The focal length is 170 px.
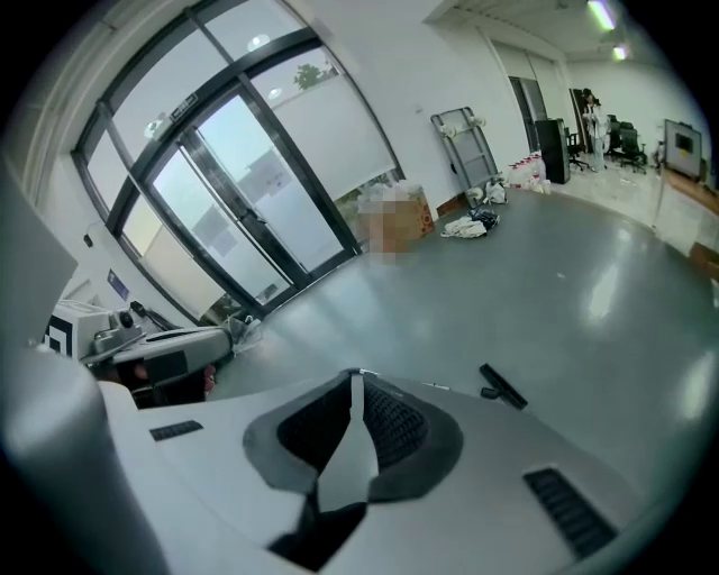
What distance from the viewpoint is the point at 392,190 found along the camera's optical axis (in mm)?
1462

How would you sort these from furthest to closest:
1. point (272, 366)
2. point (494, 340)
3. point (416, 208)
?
point (416, 208) > point (272, 366) > point (494, 340)

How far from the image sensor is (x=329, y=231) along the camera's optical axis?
185.3 cm

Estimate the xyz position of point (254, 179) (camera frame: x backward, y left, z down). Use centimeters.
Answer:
(-133.5, 105.3, -111.1)

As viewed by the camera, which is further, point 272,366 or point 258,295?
point 258,295

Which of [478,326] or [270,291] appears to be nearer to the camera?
[478,326]

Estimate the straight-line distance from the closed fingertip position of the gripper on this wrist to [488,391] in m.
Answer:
0.764

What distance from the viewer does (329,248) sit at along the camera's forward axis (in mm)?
1957

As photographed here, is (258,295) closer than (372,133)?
No

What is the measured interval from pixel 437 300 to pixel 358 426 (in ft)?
2.792

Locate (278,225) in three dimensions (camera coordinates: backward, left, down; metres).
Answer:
(-1.645, 0.889, -0.709)

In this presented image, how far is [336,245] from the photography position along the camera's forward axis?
1956 mm

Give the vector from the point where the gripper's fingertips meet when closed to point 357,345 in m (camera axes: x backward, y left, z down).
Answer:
(-0.984, 0.015, 0.303)

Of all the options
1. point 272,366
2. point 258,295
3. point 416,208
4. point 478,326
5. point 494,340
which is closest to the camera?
point 494,340

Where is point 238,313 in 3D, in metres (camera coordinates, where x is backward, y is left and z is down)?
(-2.035, 1.684, 0.310)

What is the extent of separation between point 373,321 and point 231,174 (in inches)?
75.79

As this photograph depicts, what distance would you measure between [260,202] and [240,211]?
0.223 meters

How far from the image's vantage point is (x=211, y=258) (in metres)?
1.571

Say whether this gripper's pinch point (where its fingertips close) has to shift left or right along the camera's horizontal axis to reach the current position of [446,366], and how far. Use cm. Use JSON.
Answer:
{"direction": "right", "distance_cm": 41.9}

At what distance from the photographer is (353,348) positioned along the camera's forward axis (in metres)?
1.089

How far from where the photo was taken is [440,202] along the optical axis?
5.610 feet

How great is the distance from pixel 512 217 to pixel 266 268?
8.619 feet

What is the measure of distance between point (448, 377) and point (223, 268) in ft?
7.743

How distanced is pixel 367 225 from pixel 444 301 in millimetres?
1161

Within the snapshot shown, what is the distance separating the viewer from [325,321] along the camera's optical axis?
56.30 inches

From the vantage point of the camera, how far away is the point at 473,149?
4.328 ft

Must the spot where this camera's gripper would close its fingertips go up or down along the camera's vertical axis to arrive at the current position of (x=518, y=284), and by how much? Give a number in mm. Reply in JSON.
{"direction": "up", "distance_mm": 93}
